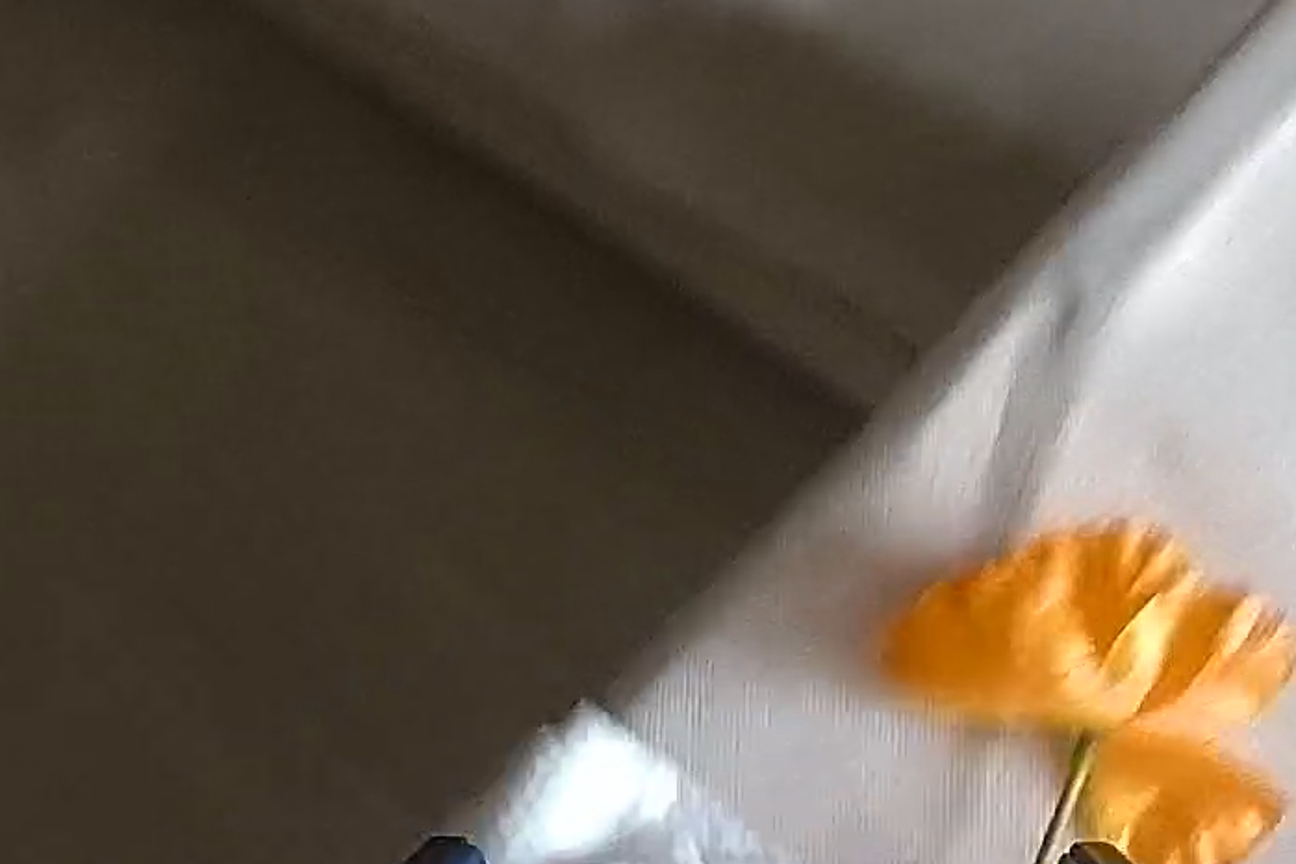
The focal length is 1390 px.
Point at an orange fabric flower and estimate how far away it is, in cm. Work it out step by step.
Location: (1089, 631)
Edges: (890, 629), (1295, 629)
Apparent span = 1295 − 890 = 405 px
Actual span ≈ 7.5 cm
Distance = focal length × actual span ÷ apparent span = 1390 × 7.5 ÷ 405 = 25.7 cm
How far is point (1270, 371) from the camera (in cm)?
27.7
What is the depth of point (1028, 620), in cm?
23.9
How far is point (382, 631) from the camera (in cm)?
85.4
